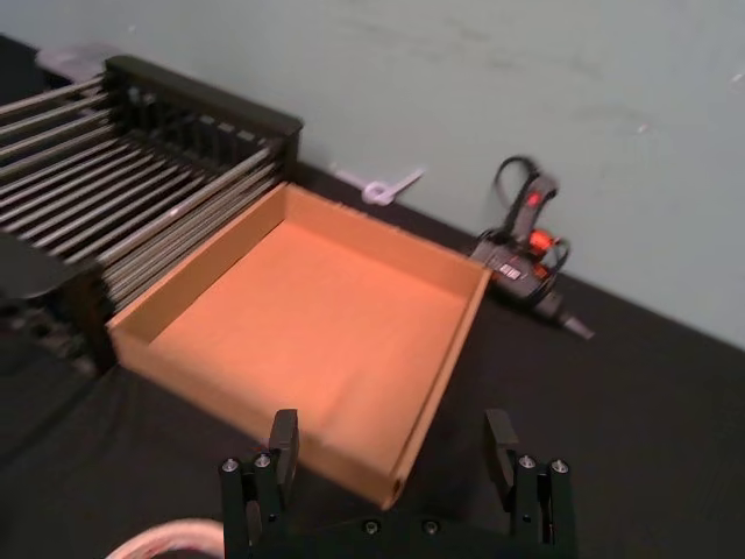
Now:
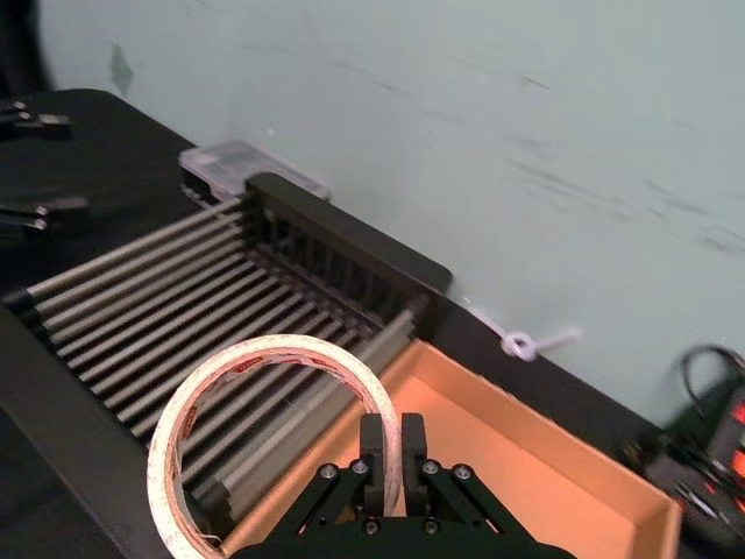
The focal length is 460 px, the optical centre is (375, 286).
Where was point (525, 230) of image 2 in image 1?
[365, 83]
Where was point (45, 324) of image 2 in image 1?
out of view
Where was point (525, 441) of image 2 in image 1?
[379, 255]
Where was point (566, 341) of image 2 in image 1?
[415, 179]
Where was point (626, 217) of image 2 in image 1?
[436, 53]
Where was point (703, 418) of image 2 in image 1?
[511, 213]
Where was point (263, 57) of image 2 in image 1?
out of view
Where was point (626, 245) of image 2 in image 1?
[441, 79]
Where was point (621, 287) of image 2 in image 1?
[443, 119]
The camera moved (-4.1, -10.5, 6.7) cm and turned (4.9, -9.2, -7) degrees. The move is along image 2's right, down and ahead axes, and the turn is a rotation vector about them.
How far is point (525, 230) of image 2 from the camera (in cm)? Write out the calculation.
Match in image 1: (365, 83)
Lens distortion: small
With the camera's turn undone = (365, 83) rotated by (-4.9, 9.2, 7) degrees = (460, 131)
Disparity in y = 131 - 230 = -99 px
Pixels from centre = 131 - 286 = -155 px
Depth = (focal length × move down - pixels from centre × move ahead) / disparity = (460 × (-10.5) - (-155) × 6.7) / (-99) = (-4830 - (-1038.5)) / (-99) = -3791.5 / (-99) = 38.3 cm
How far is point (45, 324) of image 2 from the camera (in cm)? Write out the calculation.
Match in image 1: out of view, so can't triangulate
Depth ≈ 31.8 cm
